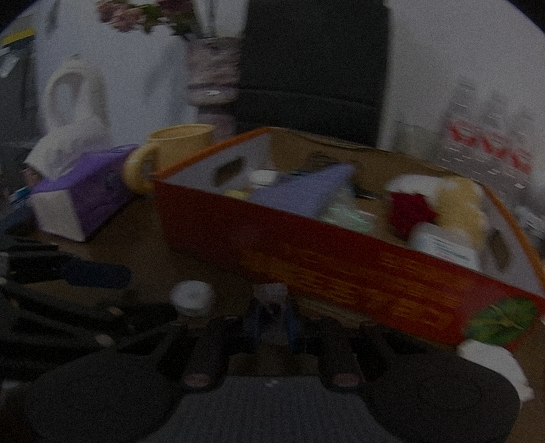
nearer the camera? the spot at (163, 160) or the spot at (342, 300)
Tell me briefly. The spot at (342, 300) is closer to the camera.
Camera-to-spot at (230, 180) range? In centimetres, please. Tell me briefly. Depth: 28.5 centimetres.
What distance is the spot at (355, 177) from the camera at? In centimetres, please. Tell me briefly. Looks like 32.7 centimetres.
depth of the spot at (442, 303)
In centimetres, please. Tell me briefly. Its depth is about 12.9 centimetres.
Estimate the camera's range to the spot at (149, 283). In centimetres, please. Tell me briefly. Looks like 18.6 centimetres.
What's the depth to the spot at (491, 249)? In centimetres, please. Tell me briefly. That's 20.1 centimetres.
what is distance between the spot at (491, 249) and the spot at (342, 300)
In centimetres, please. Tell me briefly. Best guess: 19.8 centimetres.
